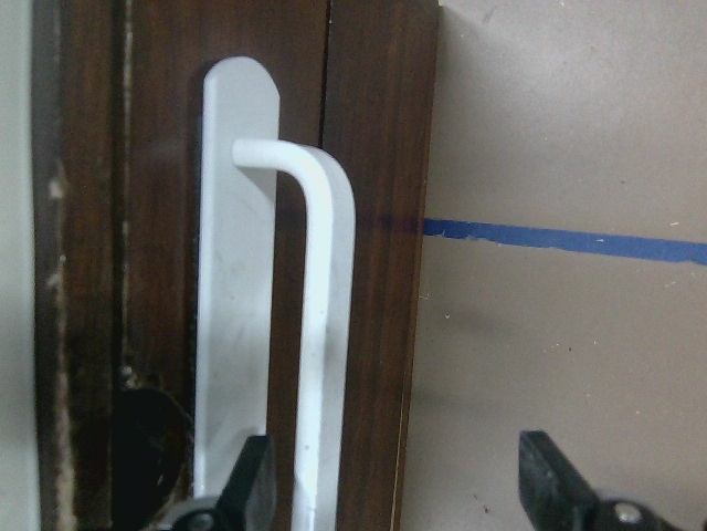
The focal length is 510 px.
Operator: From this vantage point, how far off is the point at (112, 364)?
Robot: about 11.5 centimeters
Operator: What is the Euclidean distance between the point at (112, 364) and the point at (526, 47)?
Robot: about 23.7 centimeters
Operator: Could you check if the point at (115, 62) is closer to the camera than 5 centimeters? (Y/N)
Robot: N
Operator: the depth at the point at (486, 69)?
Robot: about 26.5 centimeters
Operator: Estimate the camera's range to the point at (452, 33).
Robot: about 27.2 centimeters
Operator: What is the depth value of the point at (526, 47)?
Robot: about 25.5 centimeters
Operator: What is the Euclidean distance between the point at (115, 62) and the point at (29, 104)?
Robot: about 1.9 centimeters
